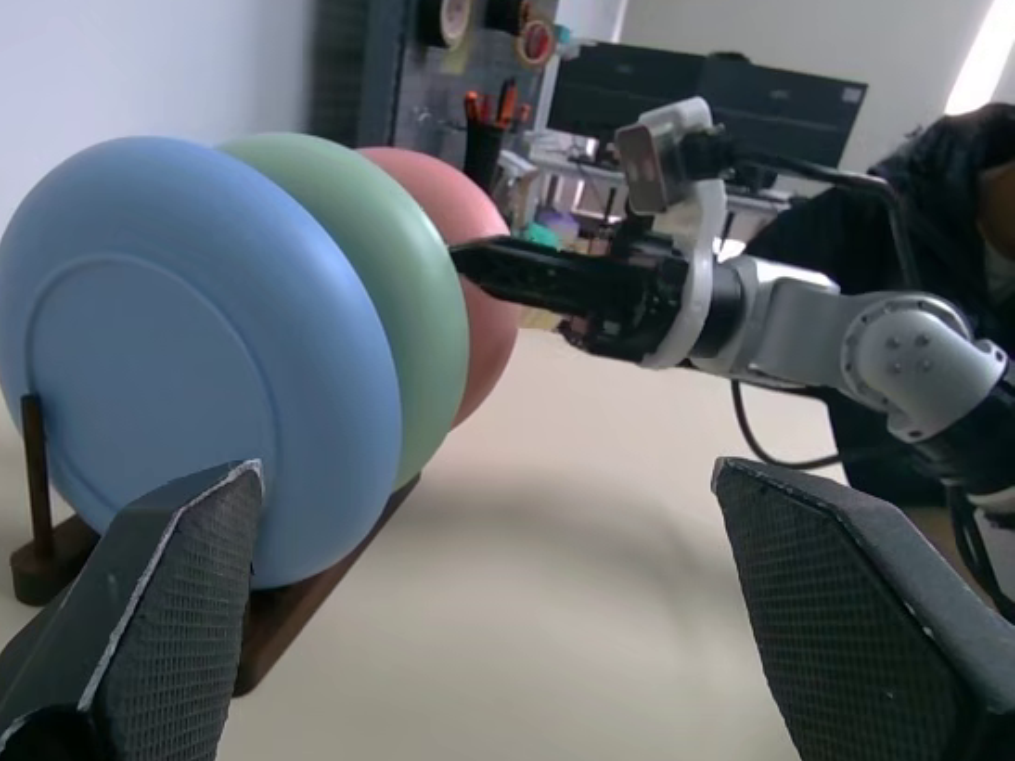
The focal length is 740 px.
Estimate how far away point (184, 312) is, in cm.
23.8
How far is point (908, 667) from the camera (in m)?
0.063
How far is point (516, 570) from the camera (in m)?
0.392
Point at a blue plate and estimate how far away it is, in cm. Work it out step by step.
Position in the image: (188, 325)
Edges: (76, 155), (315, 572)
Size in the image = √((315 - 76)² + (572 - 155)²) = 481 px
True size ≈ 16.3 cm
Depth = focal length · true size / size in the image = 740 · 16.3 / 481 = 25.1 cm
